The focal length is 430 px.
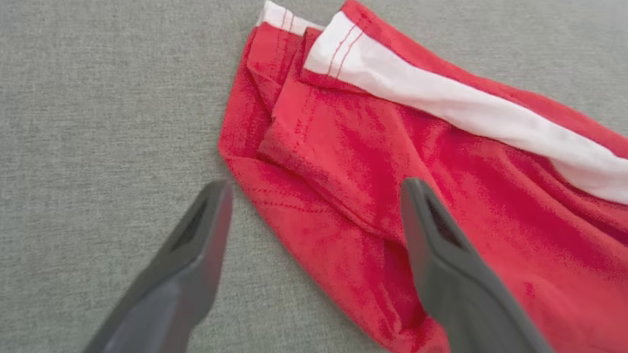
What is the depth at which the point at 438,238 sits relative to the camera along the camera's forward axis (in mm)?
87

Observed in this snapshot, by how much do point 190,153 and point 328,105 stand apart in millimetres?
65

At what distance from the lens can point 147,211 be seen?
0.536ft

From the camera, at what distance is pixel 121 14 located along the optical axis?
20.5 centimetres

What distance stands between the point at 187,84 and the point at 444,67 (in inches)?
5.02

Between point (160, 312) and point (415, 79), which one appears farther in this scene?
point (415, 79)

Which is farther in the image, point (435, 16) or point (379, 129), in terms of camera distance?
point (435, 16)

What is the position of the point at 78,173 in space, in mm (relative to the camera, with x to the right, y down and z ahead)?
(-93, -2, 162)

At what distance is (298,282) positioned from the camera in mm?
168

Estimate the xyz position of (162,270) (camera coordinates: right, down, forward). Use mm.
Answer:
(-28, 18, 79)

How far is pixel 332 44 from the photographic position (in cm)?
19.7

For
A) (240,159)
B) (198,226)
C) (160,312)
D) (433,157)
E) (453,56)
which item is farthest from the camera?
(453,56)

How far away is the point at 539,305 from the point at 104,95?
0.20m

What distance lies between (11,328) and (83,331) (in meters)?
0.02

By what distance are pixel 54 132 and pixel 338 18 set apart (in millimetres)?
138

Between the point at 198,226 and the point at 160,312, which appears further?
the point at 198,226

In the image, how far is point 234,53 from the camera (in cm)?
21.0

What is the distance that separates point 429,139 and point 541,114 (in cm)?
6.5

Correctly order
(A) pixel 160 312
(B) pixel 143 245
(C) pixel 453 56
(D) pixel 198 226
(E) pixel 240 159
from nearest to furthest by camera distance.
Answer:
(A) pixel 160 312
(D) pixel 198 226
(B) pixel 143 245
(E) pixel 240 159
(C) pixel 453 56

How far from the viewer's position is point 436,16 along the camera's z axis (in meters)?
0.27

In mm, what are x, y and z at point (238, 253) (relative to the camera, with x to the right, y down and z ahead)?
(-30, 30, 166)

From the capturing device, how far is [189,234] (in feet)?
0.30

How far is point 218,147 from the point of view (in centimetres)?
18.3
